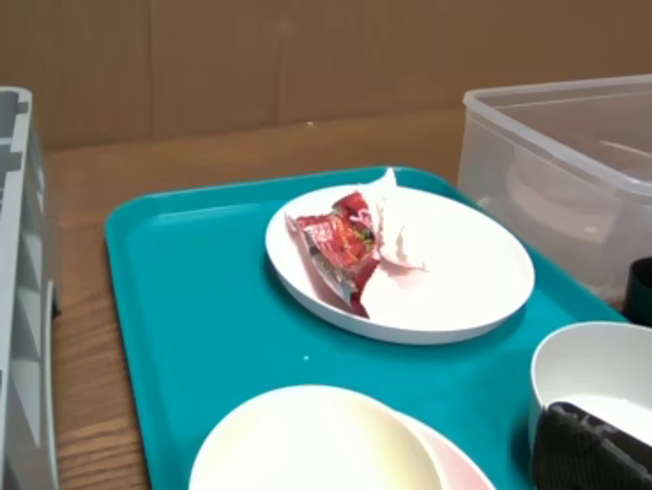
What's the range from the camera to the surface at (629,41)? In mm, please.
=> roughly 868 mm
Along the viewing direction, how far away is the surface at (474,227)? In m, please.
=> roughly 0.459 m
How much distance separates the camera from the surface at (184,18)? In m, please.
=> roughly 0.553 m
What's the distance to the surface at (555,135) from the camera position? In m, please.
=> roughly 0.554 m
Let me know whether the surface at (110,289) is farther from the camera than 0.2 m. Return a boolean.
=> true
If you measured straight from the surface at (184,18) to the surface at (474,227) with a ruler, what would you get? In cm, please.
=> roughly 34.5 cm
